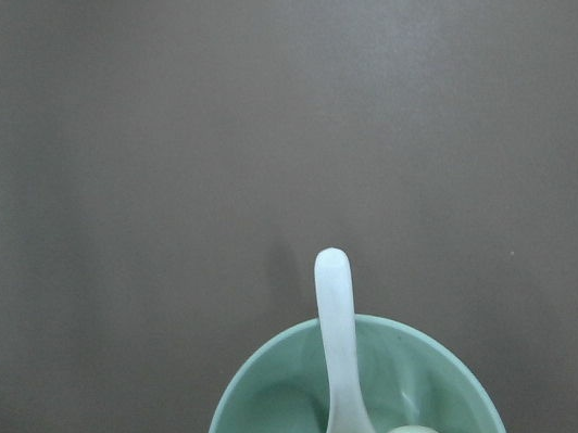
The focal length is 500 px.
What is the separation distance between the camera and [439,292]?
0.977ft

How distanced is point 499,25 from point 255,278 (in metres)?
0.242

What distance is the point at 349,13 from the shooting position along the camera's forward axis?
36.6 cm

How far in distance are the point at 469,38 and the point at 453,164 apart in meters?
0.096

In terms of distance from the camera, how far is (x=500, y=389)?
0.277 m

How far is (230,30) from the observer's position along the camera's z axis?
1.249 feet

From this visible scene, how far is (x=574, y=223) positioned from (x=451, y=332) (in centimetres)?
9.9

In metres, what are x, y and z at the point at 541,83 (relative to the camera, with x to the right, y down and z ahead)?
(0.167, -0.089, 0.324)

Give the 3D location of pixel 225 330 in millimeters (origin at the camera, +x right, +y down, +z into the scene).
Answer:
(-39, 70, 315)

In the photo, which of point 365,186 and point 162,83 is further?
point 162,83

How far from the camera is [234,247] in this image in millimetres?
329

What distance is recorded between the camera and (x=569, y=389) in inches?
10.67

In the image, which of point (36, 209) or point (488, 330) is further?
point (36, 209)

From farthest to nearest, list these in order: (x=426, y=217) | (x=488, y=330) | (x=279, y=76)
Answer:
(x=279, y=76) → (x=426, y=217) → (x=488, y=330)

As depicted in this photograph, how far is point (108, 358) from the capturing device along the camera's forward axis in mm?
323

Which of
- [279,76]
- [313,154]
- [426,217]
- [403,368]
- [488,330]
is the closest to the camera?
[403,368]

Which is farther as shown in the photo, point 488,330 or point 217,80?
point 217,80

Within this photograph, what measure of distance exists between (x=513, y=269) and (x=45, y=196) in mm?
319

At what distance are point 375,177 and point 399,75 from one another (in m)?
0.078

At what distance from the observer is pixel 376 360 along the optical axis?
0.265 metres

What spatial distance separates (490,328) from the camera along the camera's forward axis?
28.7 centimetres

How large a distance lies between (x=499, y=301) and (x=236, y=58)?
0.247 meters

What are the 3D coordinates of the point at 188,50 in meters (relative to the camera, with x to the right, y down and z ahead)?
(-0.077, -0.127, 0.382)
